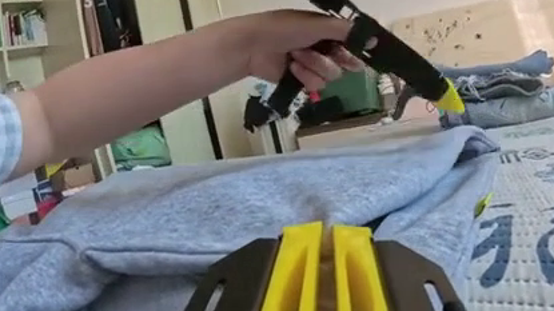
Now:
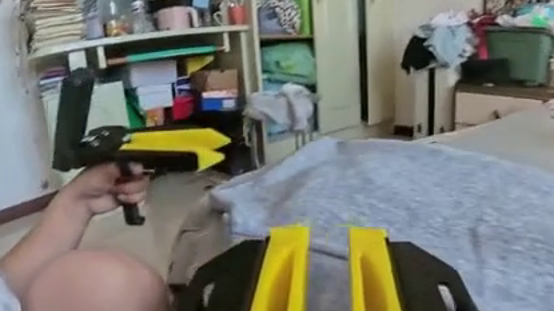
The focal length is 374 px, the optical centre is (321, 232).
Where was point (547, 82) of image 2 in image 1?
[380, 106]
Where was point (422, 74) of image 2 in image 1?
[264, 129]
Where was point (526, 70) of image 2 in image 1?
[357, 101]
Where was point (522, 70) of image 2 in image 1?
[354, 102]
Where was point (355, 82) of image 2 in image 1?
[208, 150]
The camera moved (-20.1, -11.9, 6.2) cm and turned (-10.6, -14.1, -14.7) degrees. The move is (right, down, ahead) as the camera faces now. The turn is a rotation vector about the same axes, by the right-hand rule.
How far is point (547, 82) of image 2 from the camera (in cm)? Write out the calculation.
Same point in image 1: (380, 106)
Lens distortion: too large to triangulate
Depth by eye ≈ 191.2 cm
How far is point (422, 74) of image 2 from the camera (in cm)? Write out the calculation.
Same point in image 1: (264, 129)
Lens distortion: too large to triangulate
Depth by eye ≈ 221.8 cm
